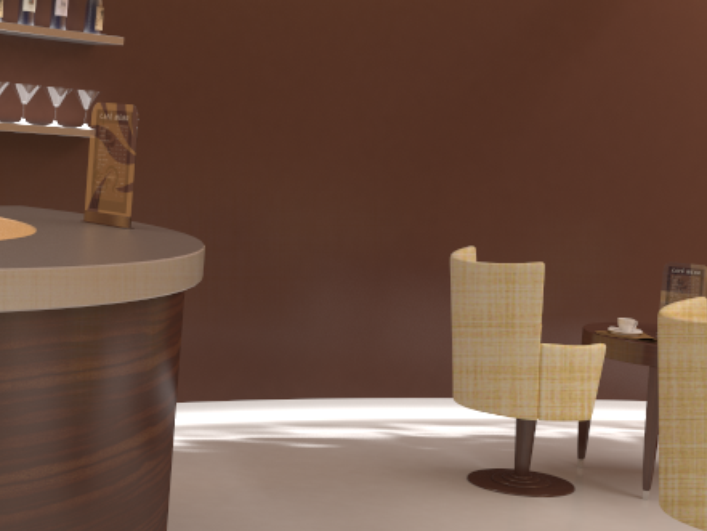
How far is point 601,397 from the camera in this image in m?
8.11

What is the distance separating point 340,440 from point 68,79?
2.16 meters

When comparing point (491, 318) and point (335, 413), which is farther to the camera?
point (335, 413)

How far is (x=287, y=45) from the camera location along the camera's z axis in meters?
7.13

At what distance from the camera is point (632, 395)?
8171 millimetres

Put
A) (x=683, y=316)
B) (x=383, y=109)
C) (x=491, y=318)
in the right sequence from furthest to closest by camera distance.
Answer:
(x=383, y=109) → (x=491, y=318) → (x=683, y=316)

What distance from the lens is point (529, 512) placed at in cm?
585

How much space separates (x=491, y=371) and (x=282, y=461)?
3.51 ft

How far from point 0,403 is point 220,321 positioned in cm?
377

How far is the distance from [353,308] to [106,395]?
3862mm

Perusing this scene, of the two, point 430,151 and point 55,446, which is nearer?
point 55,446

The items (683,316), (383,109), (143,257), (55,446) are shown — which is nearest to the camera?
(55,446)

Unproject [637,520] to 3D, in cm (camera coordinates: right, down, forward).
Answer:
(116, 104, 586)

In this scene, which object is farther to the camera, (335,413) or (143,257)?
(335,413)

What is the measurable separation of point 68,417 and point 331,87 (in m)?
4.00

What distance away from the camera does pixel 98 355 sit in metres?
3.61

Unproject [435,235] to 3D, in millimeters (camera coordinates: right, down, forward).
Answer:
(440, -165, 7634)

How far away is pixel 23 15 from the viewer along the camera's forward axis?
6134 mm

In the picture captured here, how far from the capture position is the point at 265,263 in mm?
7205

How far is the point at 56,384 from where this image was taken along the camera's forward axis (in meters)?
3.48

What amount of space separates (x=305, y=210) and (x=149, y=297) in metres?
3.59

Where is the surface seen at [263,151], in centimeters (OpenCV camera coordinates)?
(-45, -57, 713)

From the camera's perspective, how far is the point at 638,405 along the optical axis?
27.2ft
